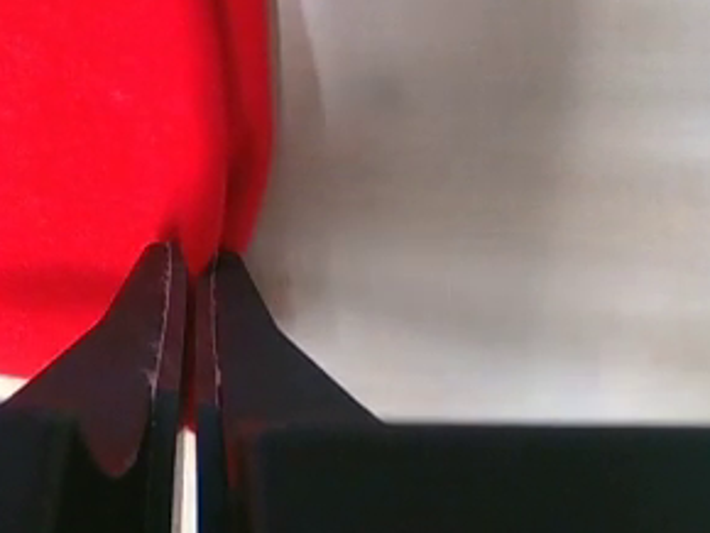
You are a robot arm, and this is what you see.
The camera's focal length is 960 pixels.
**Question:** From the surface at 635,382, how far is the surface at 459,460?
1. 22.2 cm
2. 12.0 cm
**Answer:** 2.

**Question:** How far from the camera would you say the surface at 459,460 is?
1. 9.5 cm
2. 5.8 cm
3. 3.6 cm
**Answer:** 3.

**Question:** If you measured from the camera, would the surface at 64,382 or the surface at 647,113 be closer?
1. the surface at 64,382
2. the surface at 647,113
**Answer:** 1.

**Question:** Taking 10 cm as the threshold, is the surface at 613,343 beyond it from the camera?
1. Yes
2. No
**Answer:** 1.

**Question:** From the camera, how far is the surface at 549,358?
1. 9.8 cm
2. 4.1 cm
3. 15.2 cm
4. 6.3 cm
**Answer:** 3.

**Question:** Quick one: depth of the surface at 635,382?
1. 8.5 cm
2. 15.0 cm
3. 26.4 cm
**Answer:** 2.

